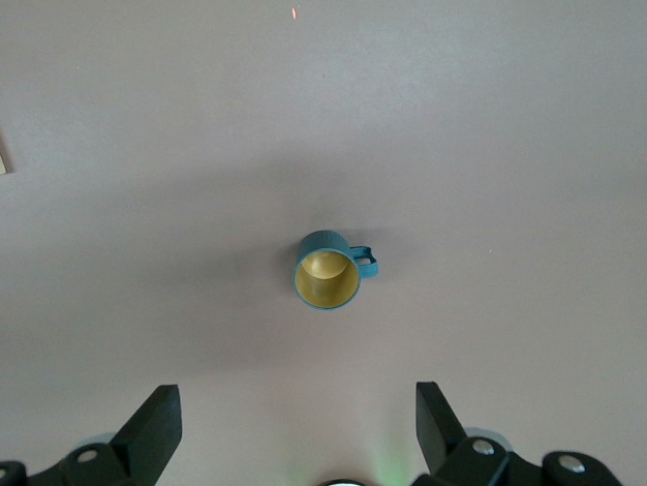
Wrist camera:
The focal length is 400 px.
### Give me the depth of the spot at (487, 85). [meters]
Its depth is about 0.515 m.

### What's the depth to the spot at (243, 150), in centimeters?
Roughly 53.7 cm.

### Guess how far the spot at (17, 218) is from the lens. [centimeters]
The camera is 56.1 cm from the spot at (17, 218).

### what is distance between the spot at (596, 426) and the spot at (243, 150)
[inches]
Close to 28.9 in.

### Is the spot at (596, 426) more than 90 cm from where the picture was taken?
No

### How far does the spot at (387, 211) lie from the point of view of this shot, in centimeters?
Estimated at 56.2 cm.

